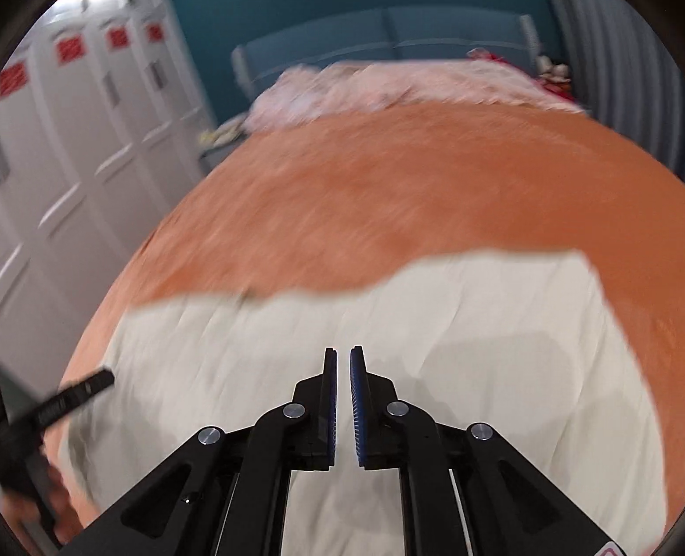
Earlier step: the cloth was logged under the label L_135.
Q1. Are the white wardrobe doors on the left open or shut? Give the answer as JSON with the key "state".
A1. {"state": "shut"}

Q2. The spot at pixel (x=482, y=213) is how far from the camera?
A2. Approx. 333 millimeters

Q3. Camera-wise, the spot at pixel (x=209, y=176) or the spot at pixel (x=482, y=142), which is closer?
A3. The spot at pixel (x=482, y=142)

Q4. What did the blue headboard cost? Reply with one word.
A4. Unknown

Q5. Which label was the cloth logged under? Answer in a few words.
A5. Label L_135

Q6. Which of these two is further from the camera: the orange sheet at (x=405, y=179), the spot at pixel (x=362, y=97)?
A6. The spot at pixel (x=362, y=97)

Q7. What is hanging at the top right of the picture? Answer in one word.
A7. Curtain

